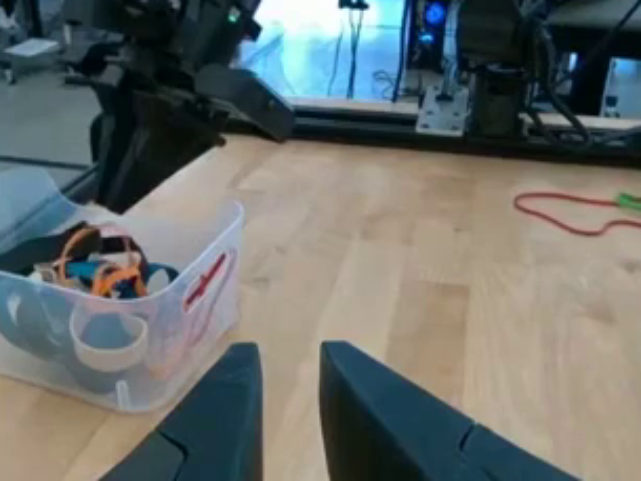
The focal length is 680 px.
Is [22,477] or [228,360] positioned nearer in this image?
[228,360]

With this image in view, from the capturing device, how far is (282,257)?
54.1cm

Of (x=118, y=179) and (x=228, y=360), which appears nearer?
(x=228, y=360)

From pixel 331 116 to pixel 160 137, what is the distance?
1.463 feet

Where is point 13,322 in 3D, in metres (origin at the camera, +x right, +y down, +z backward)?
(-0.170, 0.045, -0.356)

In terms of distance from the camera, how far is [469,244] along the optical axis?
57.1 cm

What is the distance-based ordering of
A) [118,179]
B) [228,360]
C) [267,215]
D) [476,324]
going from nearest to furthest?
[228,360] → [118,179] → [476,324] → [267,215]

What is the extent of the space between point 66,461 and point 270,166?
43.2cm

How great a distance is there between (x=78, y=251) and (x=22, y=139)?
3163 millimetres

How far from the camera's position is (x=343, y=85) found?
11.254ft

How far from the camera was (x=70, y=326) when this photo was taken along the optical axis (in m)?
0.338

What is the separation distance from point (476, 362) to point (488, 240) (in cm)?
17.0

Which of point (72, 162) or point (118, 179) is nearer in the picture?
point (118, 179)

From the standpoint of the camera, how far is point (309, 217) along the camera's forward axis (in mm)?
607

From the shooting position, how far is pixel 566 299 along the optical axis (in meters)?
0.504

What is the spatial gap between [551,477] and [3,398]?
1.233ft

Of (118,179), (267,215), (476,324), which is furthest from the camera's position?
(267,215)

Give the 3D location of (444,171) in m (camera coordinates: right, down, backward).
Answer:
(0.122, -0.070, -0.712)

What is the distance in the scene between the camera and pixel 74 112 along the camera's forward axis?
3.622 meters

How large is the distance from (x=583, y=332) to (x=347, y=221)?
21.2cm

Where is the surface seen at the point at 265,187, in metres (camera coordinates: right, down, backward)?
(-0.055, -0.051, -0.663)

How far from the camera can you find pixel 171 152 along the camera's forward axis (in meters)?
0.404

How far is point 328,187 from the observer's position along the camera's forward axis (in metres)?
0.666
